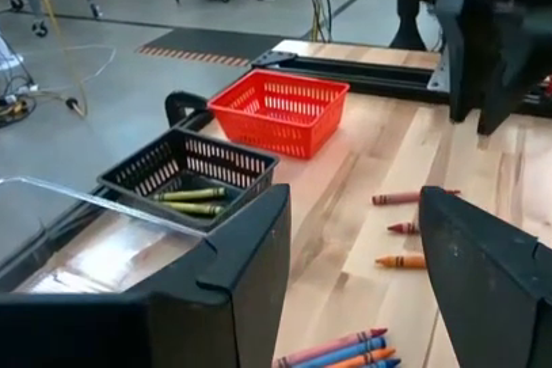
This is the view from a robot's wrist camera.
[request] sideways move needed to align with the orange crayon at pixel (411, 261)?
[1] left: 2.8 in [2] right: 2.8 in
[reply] 2
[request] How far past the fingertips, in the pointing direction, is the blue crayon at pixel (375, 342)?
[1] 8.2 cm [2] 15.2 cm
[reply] 2
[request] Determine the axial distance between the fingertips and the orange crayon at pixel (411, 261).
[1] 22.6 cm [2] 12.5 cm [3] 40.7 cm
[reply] 1
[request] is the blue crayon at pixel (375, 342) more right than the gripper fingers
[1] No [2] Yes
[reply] 2
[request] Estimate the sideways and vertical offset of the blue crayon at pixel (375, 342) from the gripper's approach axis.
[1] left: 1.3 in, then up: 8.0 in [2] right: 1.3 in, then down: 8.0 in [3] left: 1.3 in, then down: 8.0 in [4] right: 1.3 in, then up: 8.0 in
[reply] 2
